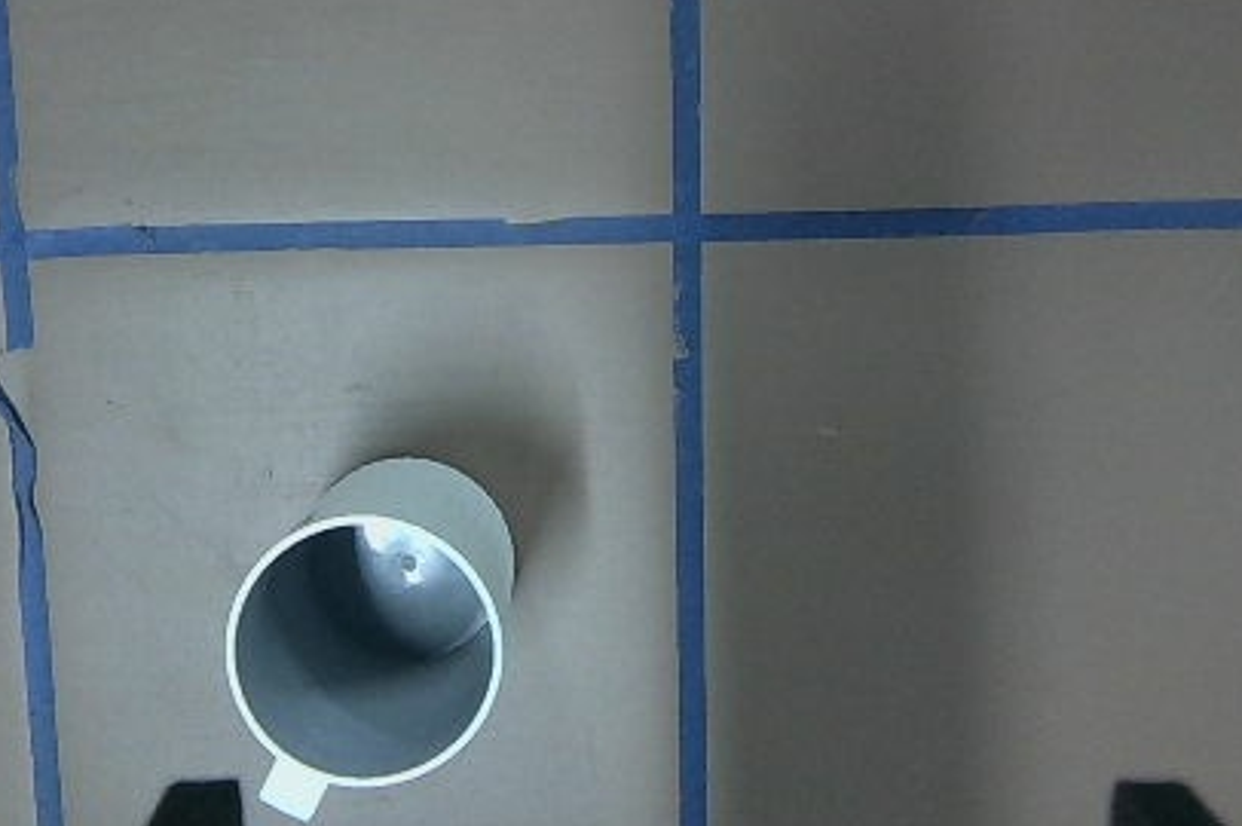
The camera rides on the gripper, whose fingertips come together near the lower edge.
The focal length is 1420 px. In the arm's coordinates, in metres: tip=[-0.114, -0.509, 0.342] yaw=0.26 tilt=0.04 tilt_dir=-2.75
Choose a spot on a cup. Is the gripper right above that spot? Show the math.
Cup: at (368, 634)
Where the gripper would land: (630, 358)
Gap right in the image ≈ -0.095 m
Gap up in the image ≈ -0.102 m
Image right, in the arm's axes = (cos(yaw), sin(yaw)) = (cos(0.26), sin(0.26)) = (0.966, 0.257)
Image up, in the arm's axes = (-sin(yaw), cos(yaw)) = (-0.257, 0.966)
Move = gap right · image right + gap up · image up = -0.095 · (0.966, 0.257) + (-0.102) · (-0.257, 0.966) = (-0.066, -0.123) m
Target = tip + move = (-0.114, -0.509) + (-0.066, -0.123) = (-0.180, -0.632) m
Length of the move = √((-0.066)² + (-0.123)²) = 0.140 m
Lined up (within 0.02 m)? 0.140 ≥ 0.02, so no
